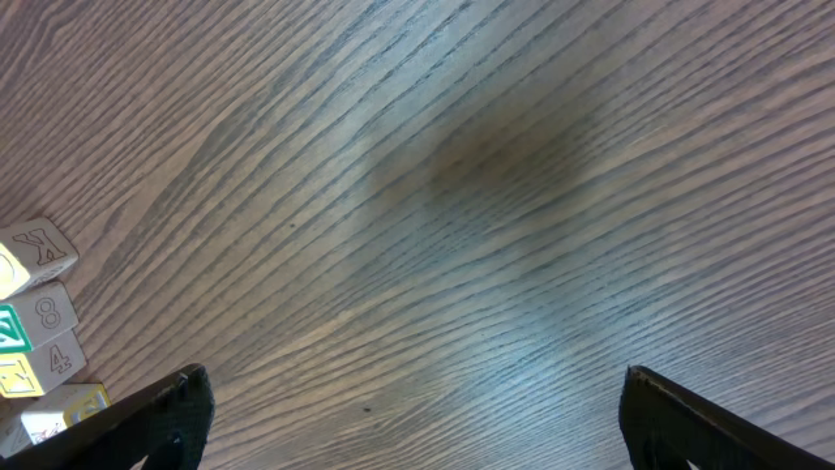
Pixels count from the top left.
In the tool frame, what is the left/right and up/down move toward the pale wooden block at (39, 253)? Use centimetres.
left by 20.8 and down by 3.6
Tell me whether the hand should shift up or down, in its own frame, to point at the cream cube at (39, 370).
down
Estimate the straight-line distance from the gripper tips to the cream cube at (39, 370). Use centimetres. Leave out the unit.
27.3
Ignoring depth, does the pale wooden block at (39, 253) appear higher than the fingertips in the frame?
yes
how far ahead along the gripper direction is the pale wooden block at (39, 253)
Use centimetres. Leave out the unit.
13.3
